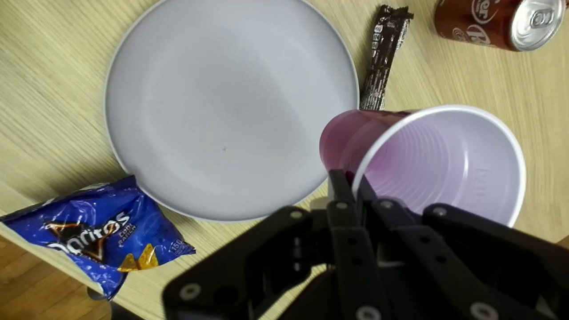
> which one closer to camera, the spot at [394, 200] or the spot at [455, 86]?
Comparing how far the spot at [394, 200] and the spot at [455, 86] are from the camera, the nearer is the spot at [394, 200].
> which one closer to camera, the spot at [501, 192] or the spot at [401, 183]?
Comparing how far the spot at [501, 192] and the spot at [401, 183] are from the camera, the nearer is the spot at [501, 192].
> which one closer to camera, the spot at [52, 79] or the spot at [251, 306]?
Comparing how far the spot at [52, 79] and the spot at [251, 306] are from the camera, the nearer is the spot at [251, 306].
> Estimate depth: the spot at [92, 74]. Use metres.
The photo places the spot at [92, 74] at a depth of 0.306 meters.
> Give an estimate of the distance between the spot at [394, 200] and the spot at [401, 183]. Use metres.
A string stretched from the spot at [394, 200] to the spot at [401, 183] would measure 0.120 meters.
> Any idea how far the spot at [92, 74] is from the spot at [52, 79]? Use metres.
The spot at [52, 79] lies at a distance from the spot at [92, 74] of about 0.034 meters.
